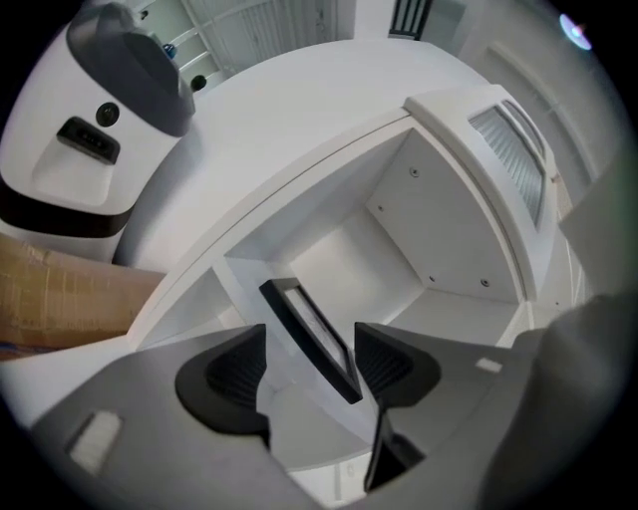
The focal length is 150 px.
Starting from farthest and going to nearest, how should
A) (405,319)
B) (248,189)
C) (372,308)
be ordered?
1. (248,189)
2. (372,308)
3. (405,319)

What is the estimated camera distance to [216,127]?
44.0cm

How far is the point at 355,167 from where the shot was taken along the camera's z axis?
0.433ft

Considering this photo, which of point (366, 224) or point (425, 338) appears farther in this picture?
point (366, 224)

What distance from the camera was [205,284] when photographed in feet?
0.45

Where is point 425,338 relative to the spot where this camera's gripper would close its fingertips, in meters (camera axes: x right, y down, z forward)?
(0.040, -0.015, -0.057)

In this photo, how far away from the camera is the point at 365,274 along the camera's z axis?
0.34m

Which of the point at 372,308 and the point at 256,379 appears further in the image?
the point at 372,308

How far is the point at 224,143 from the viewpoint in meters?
0.42

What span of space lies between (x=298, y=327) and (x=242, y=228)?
0.10 meters

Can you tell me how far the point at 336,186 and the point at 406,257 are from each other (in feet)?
0.89

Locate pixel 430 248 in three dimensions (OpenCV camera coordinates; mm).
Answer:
(196, -7, 225)

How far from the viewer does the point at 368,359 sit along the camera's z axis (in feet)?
0.25

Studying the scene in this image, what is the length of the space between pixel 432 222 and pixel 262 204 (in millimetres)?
224

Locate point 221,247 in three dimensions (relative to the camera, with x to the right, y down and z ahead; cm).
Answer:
(-8.1, -0.4, 11.5)

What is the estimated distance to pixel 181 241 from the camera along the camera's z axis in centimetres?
40.0

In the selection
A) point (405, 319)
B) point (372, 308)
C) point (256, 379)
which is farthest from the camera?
point (372, 308)

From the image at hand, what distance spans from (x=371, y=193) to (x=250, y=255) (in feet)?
0.79

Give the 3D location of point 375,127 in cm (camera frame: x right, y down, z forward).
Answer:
(5.7, -12.2, 11.6)

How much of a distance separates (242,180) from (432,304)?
57.6 centimetres

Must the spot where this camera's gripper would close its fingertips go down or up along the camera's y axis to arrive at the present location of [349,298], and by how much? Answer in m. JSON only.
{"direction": "down", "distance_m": 0.055}

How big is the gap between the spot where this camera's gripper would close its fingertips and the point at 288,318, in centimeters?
3.9

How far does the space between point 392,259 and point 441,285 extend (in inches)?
4.88

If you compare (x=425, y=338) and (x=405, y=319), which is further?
(x=405, y=319)

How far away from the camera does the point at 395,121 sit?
117 mm

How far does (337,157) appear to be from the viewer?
115 mm

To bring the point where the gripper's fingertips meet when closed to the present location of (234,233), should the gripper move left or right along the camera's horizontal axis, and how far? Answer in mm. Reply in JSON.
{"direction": "left", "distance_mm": 76}
